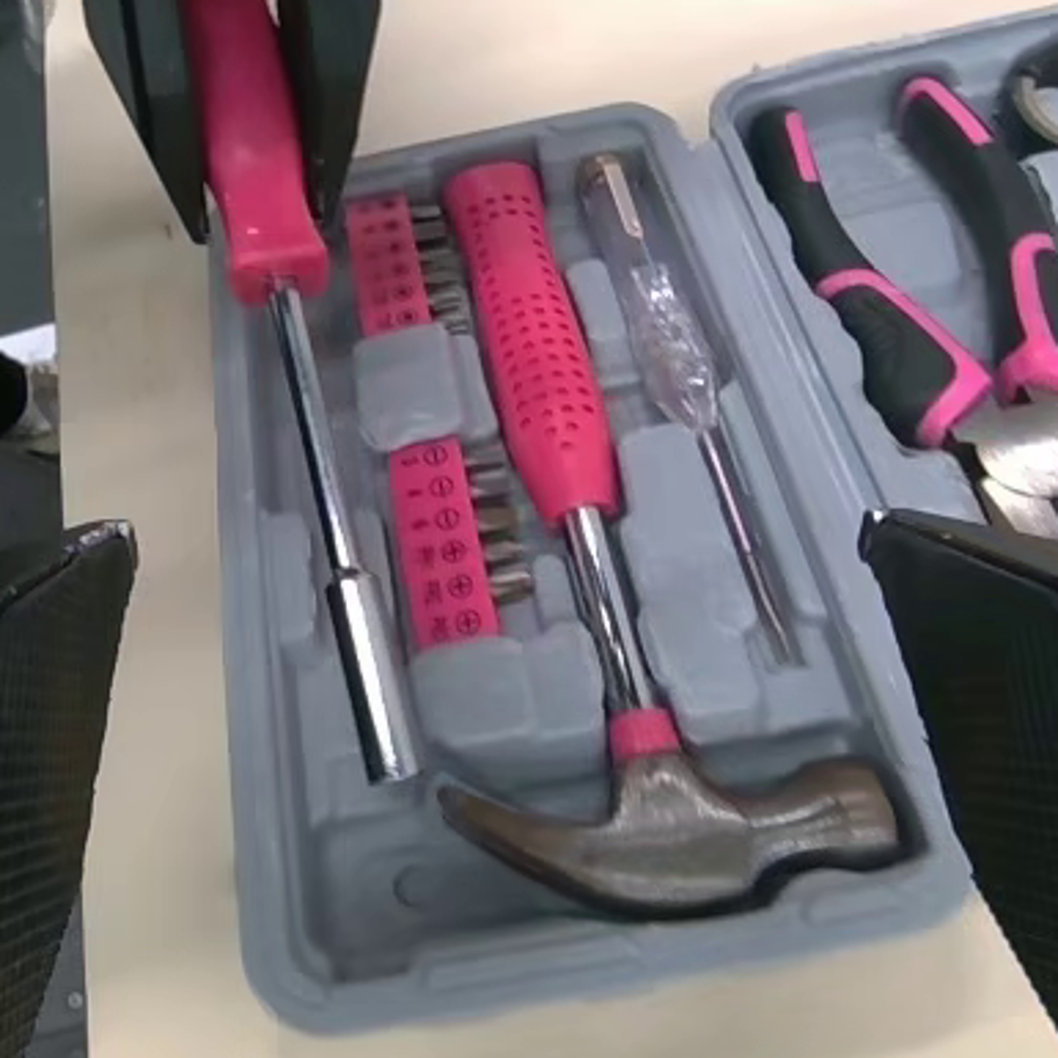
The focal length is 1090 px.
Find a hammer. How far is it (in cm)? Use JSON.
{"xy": [685, 845], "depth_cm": 17.7}
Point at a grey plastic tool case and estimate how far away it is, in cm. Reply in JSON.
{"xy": [375, 919], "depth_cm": 18.2}
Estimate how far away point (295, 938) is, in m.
0.177
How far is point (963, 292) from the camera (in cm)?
23.5
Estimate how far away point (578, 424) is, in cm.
22.0
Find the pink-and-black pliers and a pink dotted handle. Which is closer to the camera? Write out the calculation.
Pink-and-black pliers: at (1023, 419), depth ≈ 20.9 cm
Pink dotted handle: at (539, 364), depth ≈ 23.0 cm
Compare the depths: 20.9 < 23.0
Closer: pink-and-black pliers
